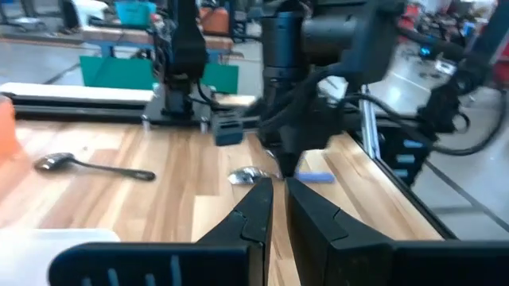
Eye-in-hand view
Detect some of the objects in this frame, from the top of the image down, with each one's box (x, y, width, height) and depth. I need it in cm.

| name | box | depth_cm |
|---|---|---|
| green board | [80, 56, 159, 38] | 137.1 |
| black ladle | [33, 153, 123, 28] | 36.7 |
| white plastic tray | [0, 229, 120, 57] | 20.1 |

